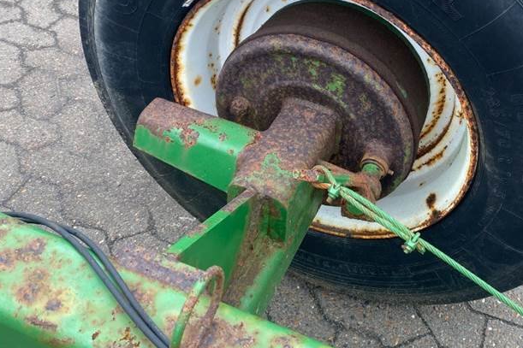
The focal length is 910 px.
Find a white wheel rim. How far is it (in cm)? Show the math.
Location: (439, 126)
Opposite edges: (187, 0), (468, 184)
Apparent span = sqrt((468 - 187)**2 + (184 - 0)**2) = 336 px
Actual span ~ 62.4 cm
Distance = focal length * actual span / apparent span = 910 * 62.4 / 336 = 169.0 cm
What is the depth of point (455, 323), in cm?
187.3
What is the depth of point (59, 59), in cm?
245.1
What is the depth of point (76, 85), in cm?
237.2
